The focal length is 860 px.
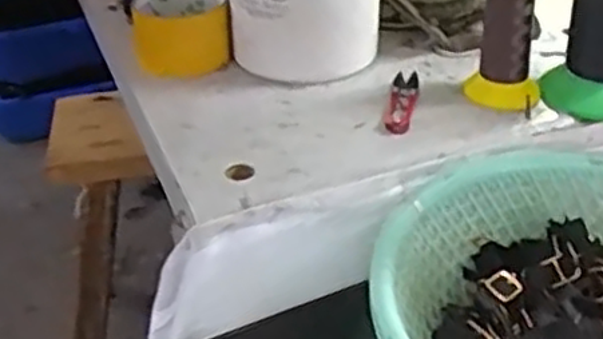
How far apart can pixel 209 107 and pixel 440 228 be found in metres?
0.212

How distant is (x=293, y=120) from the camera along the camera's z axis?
0.663m

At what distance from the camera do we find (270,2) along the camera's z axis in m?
0.681

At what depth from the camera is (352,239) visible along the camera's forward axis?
0.580 meters

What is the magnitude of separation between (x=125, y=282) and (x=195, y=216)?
1.206 metres

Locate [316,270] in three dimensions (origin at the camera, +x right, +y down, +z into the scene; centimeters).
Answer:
(1.0, 6.5, 57.9)

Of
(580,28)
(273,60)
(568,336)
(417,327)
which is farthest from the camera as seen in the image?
(273,60)

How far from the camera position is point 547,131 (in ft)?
2.094

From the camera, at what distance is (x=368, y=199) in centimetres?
58.4

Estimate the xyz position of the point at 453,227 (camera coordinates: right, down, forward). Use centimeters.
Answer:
(10.6, 3.9, 59.7)

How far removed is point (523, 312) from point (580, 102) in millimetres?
202

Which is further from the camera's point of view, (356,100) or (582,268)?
(356,100)

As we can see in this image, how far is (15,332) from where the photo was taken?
1666 millimetres

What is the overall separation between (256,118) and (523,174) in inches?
8.04

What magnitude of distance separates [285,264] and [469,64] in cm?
27.2

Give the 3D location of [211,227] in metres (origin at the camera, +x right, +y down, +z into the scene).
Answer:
(-0.057, 0.036, 0.568)

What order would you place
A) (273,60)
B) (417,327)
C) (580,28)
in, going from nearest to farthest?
1. (417,327)
2. (580,28)
3. (273,60)

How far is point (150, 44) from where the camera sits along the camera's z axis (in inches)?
30.46

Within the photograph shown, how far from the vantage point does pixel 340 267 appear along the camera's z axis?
0.580 metres

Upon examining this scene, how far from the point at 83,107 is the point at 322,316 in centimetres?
104.8

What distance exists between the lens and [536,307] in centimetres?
53.4

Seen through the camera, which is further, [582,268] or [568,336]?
[582,268]
